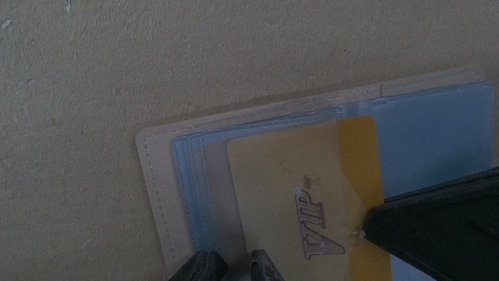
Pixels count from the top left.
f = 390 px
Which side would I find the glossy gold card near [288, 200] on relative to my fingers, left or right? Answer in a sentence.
That's right.
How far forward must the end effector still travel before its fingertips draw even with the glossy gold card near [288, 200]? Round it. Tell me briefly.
Roughly 2 centimetres ahead of the tips.
